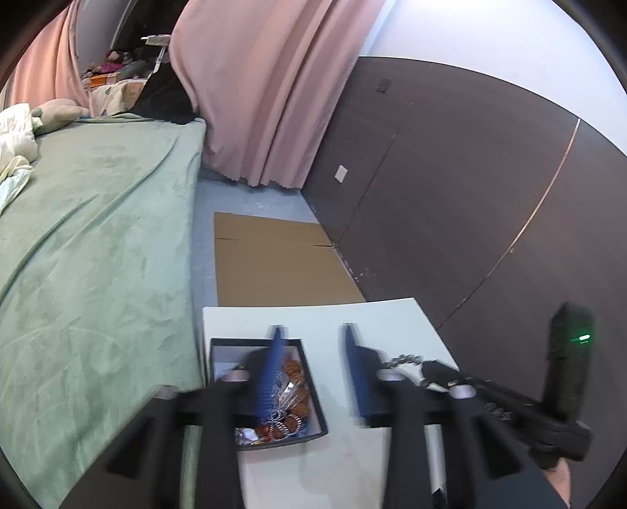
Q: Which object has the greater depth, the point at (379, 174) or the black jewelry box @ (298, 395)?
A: point at (379, 174)
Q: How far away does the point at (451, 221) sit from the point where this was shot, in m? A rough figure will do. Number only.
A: 0.78
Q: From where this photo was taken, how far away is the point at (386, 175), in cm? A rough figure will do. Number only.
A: 107
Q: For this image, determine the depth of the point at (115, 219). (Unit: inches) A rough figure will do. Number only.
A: 14
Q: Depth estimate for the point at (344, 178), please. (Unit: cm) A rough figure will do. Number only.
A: 136
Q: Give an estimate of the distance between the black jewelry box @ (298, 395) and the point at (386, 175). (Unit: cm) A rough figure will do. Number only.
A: 108
